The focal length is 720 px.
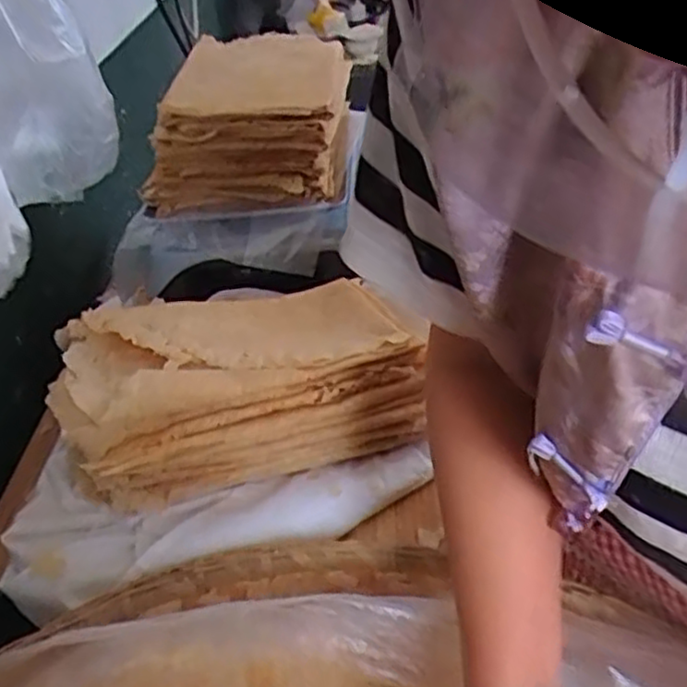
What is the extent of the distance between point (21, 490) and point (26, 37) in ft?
1.292

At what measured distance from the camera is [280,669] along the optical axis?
47.9cm

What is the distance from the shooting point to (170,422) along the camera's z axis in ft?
1.827

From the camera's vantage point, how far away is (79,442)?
1.803 ft

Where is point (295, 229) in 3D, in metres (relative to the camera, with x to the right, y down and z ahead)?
(-0.053, -0.123, 0.779)

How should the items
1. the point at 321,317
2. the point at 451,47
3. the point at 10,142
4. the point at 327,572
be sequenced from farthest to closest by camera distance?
1. the point at 321,317
2. the point at 10,142
3. the point at 327,572
4. the point at 451,47

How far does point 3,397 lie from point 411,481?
49.8cm

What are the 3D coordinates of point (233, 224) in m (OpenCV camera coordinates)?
(-0.122, -0.131, 0.795)

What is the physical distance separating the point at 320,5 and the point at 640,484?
2.248 meters

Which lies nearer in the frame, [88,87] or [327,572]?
[327,572]

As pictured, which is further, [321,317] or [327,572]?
[321,317]

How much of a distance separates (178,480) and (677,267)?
0.439m

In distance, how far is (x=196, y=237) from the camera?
0.789m

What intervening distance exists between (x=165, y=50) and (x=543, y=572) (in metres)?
1.363

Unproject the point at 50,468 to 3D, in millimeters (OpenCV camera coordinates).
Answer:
(-262, 112, 645)

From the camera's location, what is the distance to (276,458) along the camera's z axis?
23.22 inches

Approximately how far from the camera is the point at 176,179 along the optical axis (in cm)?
79.4

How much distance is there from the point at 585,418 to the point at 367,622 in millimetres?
229

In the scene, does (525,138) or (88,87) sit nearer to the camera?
(525,138)

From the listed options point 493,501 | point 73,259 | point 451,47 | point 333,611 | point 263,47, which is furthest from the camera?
point 73,259

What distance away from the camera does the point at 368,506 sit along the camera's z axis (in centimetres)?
58.9

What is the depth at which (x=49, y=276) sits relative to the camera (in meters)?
0.948

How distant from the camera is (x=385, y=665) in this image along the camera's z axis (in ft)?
1.446
